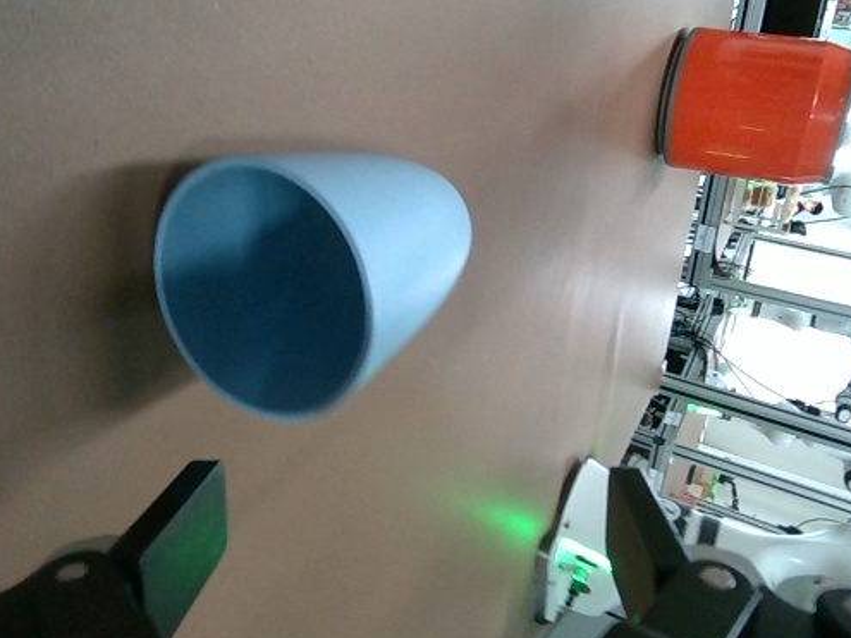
side-to-side offset of the cup at column 306, row 272 from fingertips
Answer in cm. Tell me briefly.

That's 4.7 centimetres left.

How far ahead along the tool axis is the cup at column 306, row 272 from the TCP? Answer in cm. Tell me briefly.

Estimated 9.2 centimetres.

To point my fingers straight at the cup at column 306, row 272, up or down in my image? Tell me briefly.

Looks like up.

